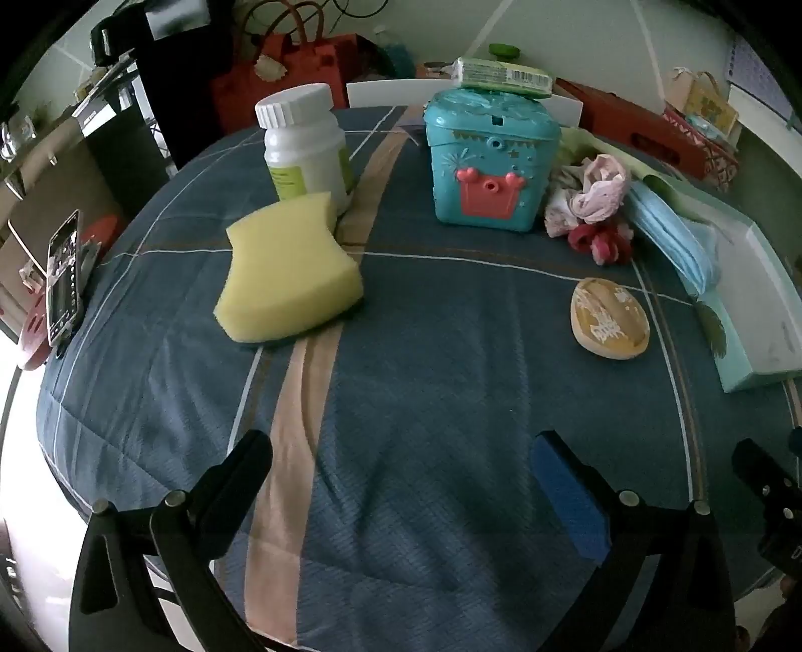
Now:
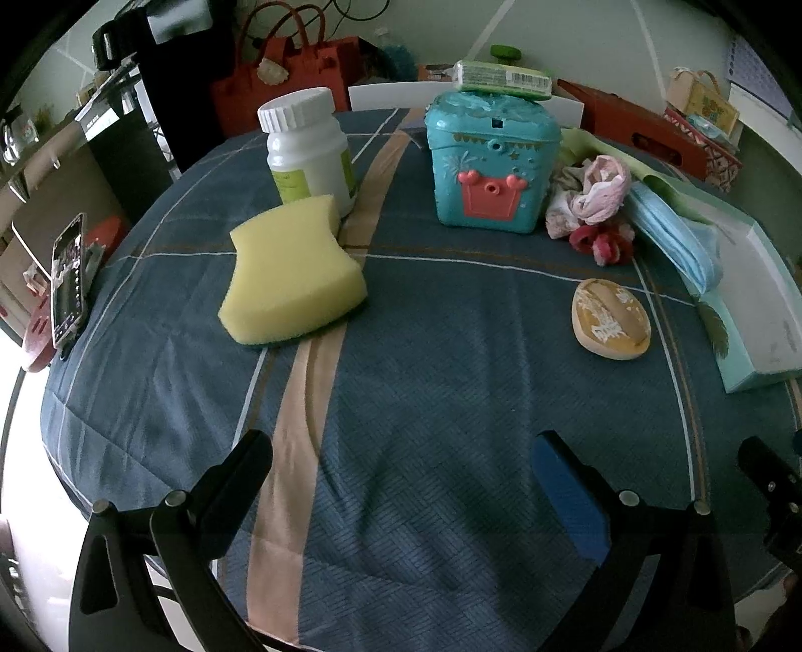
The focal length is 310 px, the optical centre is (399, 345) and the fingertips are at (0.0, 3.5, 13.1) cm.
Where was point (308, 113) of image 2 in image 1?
[306, 109]
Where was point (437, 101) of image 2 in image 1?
[436, 98]
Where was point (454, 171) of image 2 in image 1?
[452, 168]
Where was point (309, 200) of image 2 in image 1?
[306, 197]
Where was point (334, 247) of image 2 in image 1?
[331, 244]
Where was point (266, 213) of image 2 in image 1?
[263, 210]
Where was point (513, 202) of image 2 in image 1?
[511, 201]
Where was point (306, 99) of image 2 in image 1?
[303, 94]
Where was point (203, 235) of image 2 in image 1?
[200, 232]
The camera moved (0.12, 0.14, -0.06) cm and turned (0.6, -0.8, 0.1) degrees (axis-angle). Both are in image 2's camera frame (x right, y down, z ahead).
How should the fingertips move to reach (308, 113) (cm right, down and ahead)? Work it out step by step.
Match in image 1: (306, 109)
Lens distortion: too large to triangulate
Depth: about 14.2 cm
Right of the camera: about -5.5 cm
Down from the camera: about -14.0 cm
Offset = (right, down, depth) - fingertips = (-5.5, -14.0, 14.2) - (0.0, 3.5, 13.1) = (-5.5, -17.5, 1.1) cm
If I closed now, would that point be between the fingertips? no
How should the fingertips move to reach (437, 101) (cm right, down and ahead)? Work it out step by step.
Match in image 1: (436, 98)
Lens distortion: too large to triangulate
Depth: about 15.1 cm
Right of the camera: about 2.4 cm
Down from the camera: about -15.6 cm
Offset = (right, down, depth) - fingertips = (2.4, -15.6, 15.1) - (0.0, 3.5, 13.1) = (2.4, -19.1, 2.0) cm
If I closed now, would that point be between the fingertips? no
